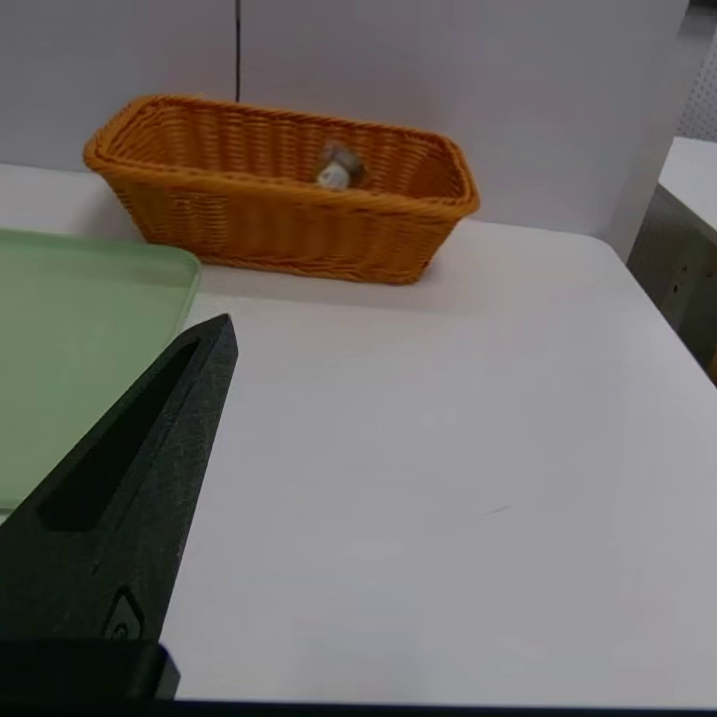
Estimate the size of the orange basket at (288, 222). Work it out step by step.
Physical size ≈ 26.1 cm
Opposite edges: (85, 162), (460, 218)
Apparent size = √((460 - 85)² + (218 - 162)²) = 379 px
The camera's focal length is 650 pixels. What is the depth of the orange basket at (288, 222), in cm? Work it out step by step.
Distance from the camera = focal length · physical size / apparent size = 650 · 26.1 / 379 = 44.8 cm
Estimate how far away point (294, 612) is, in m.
0.282
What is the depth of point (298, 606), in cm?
28.5
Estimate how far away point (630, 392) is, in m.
0.465
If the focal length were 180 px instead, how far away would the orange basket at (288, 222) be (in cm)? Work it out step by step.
Distance from the camera = focal length · physical size / apparent size = 180 · 26.1 / 379 = 12.4 cm
